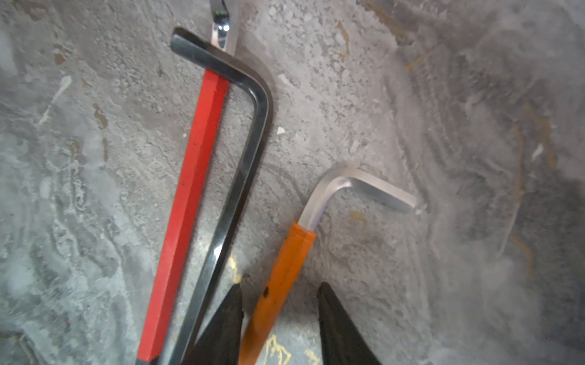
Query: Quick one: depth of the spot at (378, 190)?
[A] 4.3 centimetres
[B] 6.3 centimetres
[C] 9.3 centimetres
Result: [C]
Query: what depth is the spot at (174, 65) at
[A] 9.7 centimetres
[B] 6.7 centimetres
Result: [A]
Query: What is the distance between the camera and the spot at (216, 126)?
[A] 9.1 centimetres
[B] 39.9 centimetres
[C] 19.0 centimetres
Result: [A]
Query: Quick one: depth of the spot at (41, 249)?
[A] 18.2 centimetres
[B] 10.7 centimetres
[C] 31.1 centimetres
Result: [B]
